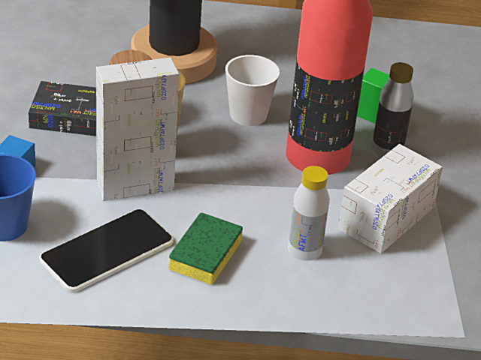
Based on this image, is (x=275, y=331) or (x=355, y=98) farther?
(x=355, y=98)

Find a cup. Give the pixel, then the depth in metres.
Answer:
[250, 88], 1.699 metres

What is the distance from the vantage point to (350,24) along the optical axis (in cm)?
153.3

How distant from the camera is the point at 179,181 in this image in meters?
1.65

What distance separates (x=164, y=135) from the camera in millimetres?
1571

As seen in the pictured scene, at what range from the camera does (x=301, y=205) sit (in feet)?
4.92

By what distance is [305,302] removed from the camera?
4.900 feet

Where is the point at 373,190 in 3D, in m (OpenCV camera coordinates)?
(0.163, 0.013, 1.551)

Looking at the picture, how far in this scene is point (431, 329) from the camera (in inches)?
58.00

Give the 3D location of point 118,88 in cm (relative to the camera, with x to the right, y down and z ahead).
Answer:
(-14.6, -10.9, 150.3)

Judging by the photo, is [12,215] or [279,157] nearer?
[12,215]

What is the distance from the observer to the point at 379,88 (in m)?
1.74

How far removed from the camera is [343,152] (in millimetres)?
1668

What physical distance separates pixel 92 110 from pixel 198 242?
29.2 cm

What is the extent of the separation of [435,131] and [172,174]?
0.40 m

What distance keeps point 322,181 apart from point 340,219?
12.1 centimetres

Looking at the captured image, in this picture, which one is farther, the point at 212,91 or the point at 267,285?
the point at 212,91

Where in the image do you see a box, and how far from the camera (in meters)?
[136, 127], 1.549 meters

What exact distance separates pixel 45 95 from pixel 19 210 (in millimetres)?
266
